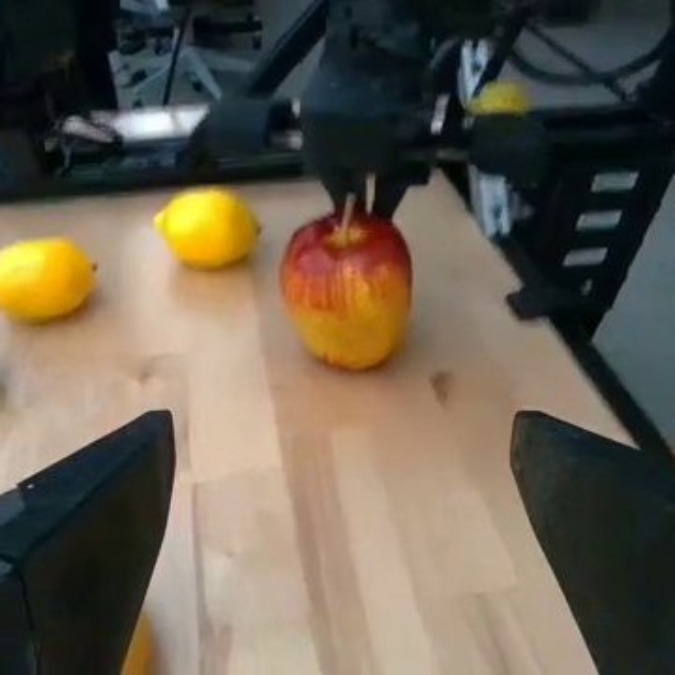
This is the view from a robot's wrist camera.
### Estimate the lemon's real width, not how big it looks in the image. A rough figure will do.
63 mm

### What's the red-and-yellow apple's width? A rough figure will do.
70 mm

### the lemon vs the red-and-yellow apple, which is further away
The lemon

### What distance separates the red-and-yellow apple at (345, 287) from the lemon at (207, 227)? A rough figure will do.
140 mm

